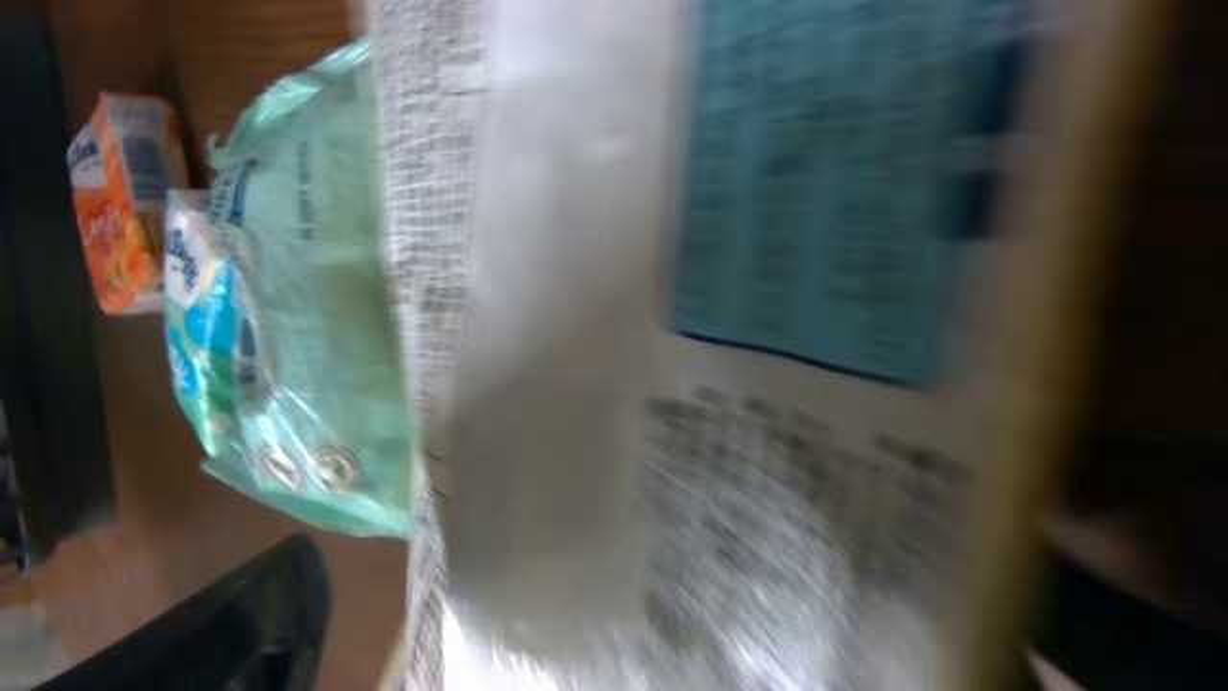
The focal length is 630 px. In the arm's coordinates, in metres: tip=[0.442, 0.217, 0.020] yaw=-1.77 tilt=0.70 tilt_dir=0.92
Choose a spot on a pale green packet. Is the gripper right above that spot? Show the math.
Pale green packet: at (317, 453)
Going straight down, the gripper lands at: (606, 571)
Gap right in the image ≈ -0.087 m
Gap up in the image ≈ 0.001 m
Image right, in the arm's axes = (cos(yaw), sin(yaw)) = (cos(-1.77), sin(-1.77)) = (-0.198, -0.980)
Image up, in the arm's axes = (-sin(yaw), cos(yaw)) = (0.980, -0.198)
Move = gap right * image right + gap up * image up = -0.087 * (-0.198, -0.980) + 0.001 * (0.980, -0.198) = (0.018, 0.085) m
Goal = tip + move = (0.442, 0.217) + (0.018, 0.085) = (0.460, 0.302) m
Distance to move = sqrt(0.018^2 + 0.085^2) = 0.087 m
Lined up (within 0.02 m)? 0.087 >= 0.02, so no
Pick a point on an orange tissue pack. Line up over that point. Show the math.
Orange tissue pack: at (125, 150)
Going straight down, the gripper lands at: (606, 571)
Gap right in the image ≈ -0.233 m
Gap up in the image ≈ 0.086 m
Image right, in the arm's axes = (cos(yaw), sin(yaw)) = (cos(-1.77), sin(-1.77)) = (-0.198, -0.980)
Image up, in the arm's axes = (-sin(yaw), cos(yaw)) = (0.980, -0.198)
Move = gap right * image right + gap up * image up = -0.233 * (-0.198, -0.980) + 0.086 * (0.980, -0.198) = (0.130, 0.211) m
Goal = tip + move = (0.442, 0.217) + (0.130, 0.211) = (0.572, 0.428) m
Distance to move = sqrt(0.130^2 + 0.211^2) = 0.248 m
Already lined up (within 0.02 m)? 0.248 >= 0.02, so no
